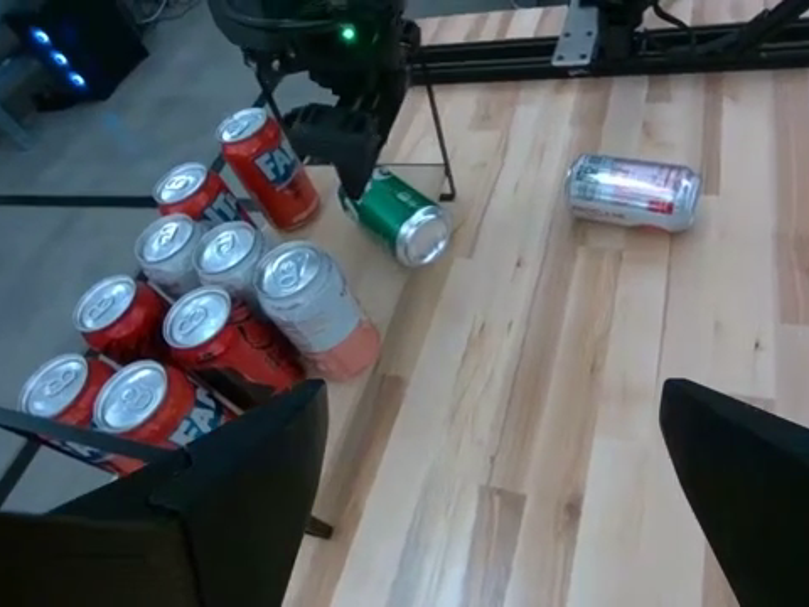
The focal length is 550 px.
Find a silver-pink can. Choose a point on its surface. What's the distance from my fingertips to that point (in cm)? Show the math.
Where the fingertips would meet: pixel (496, 402), depth ≈ 11.0 cm
Silver-pink can: pixel (634, 189), depth ≈ 52.4 cm
Forward = object depth − fingertip depth = 52.4 − 11.0 = 41.4 cm
Right of the fingertips ≈ 17.1 cm
Down from the fingertips ≈ -13.2 cm
Total distance = √(forward² + right² + down²) = √(41.4² + 17.1² + (-13.2)²) = 46.7 cm
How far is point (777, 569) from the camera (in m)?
0.075
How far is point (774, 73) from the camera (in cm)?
64.5
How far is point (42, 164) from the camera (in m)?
2.592
